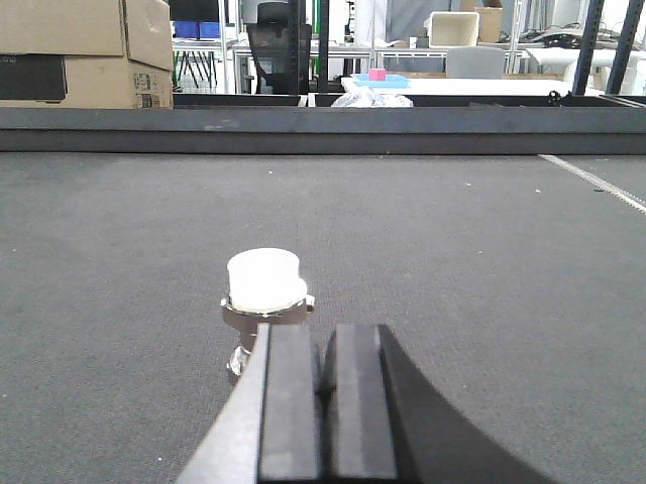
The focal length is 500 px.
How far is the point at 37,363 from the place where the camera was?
0.35 metres

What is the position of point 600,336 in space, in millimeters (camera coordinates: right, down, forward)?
(214, 86, 391)

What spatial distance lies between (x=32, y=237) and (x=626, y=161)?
89.1 centimetres

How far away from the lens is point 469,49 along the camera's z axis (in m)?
2.88

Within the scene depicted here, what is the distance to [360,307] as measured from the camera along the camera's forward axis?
0.43 metres

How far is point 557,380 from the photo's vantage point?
0.34 m

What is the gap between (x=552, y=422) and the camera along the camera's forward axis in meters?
0.31

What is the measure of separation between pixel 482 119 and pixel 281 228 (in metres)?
0.47

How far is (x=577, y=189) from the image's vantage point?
72.3cm

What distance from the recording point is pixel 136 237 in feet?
1.81

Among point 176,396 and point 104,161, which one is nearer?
point 176,396

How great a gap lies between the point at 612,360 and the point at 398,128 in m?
0.58

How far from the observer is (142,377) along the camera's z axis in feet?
1.12

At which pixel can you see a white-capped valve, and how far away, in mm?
(265, 294), 266 mm

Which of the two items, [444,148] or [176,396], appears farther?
[444,148]

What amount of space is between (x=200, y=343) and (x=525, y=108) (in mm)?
721

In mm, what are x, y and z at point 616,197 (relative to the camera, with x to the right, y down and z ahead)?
(400, -39, 691)

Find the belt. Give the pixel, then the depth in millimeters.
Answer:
[454,232], 575 millimeters

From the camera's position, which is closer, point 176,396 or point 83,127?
point 176,396
